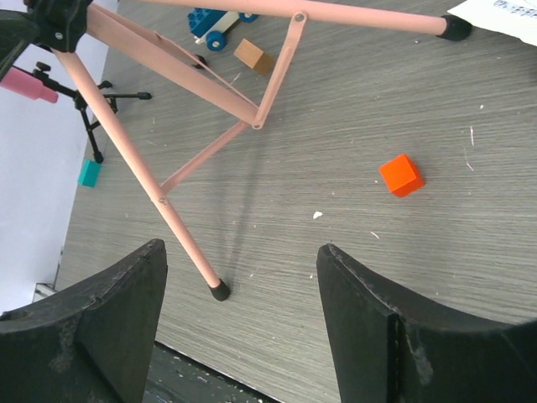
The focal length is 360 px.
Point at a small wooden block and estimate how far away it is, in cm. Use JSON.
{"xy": [404, 182], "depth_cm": 29.9}
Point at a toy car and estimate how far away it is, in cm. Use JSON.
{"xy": [209, 21], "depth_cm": 50.5}
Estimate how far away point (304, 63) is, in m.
0.426
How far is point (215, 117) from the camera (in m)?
0.513
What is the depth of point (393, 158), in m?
0.334
